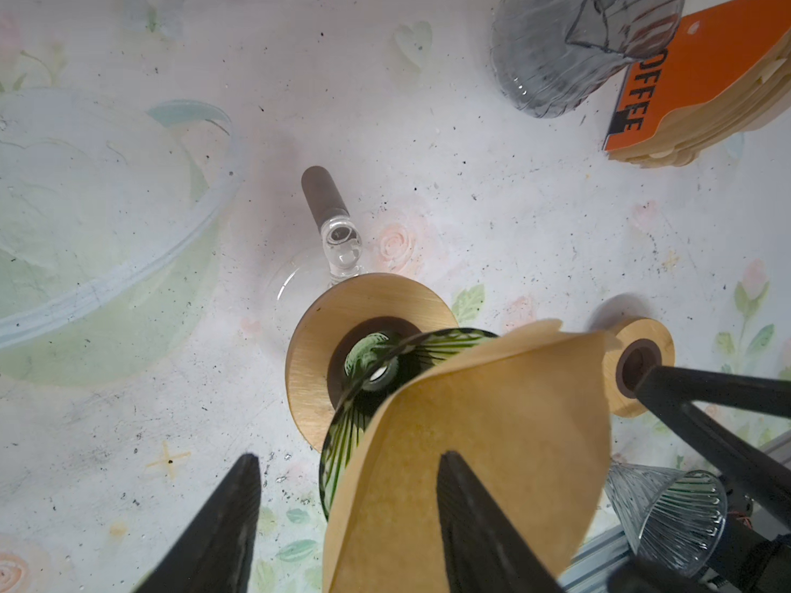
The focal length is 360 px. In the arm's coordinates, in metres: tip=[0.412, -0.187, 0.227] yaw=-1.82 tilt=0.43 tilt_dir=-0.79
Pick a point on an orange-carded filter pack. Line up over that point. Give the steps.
Orange-carded filter pack: at (719, 71)
Spot straight below the gripper: (304, 360)
Error right in the image ≈ 0.330 m
Error up in the image ≈ 0.177 m
Image right, in the arm's axes = (cos(yaw), sin(yaw)) = (cos(-1.82), sin(-1.82)) = (-0.247, -0.969)
Image up, in the arm's axes = (-sin(yaw), cos(yaw)) = (0.969, -0.247)
Move = error right × image right + error up × image up = 0.330 × (-0.247, -0.969) + 0.177 × (0.969, -0.247) = (0.090, -0.363) m
New position = tip + move = (0.412, -0.187) + (0.090, -0.363) = (0.502, -0.550) m
Length of the move = √(0.090² + (-0.363)²) = 0.374 m
Already lined up (within 0.02 m)? 0.374 ≥ 0.02, so no
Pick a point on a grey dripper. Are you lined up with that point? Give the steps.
Grey dripper: at (574, 32)
Spot straight below the gripper: (304, 360)
Error right in the image ≈ 0.178 m
Error up in the image ≈ 0.180 m
Image right, in the arm's axes = (cos(yaw), sin(yaw)) = (cos(-1.82), sin(-1.82)) = (-0.247, -0.969)
Image up, in the arm's axes = (-sin(yaw), cos(yaw)) = (0.969, -0.247)
Move = error right × image right + error up × image up = 0.178 × (-0.247, -0.969) + 0.180 × (0.969, -0.247) = (0.130, -0.217) m
New position = tip + move = (0.412, -0.187) + (0.130, -0.217) = (0.542, -0.404) m
Length of the move = √(0.130² + (-0.217)²) = 0.253 m
Lined up (within 0.02 m)? 0.253 ≥ 0.02, so no
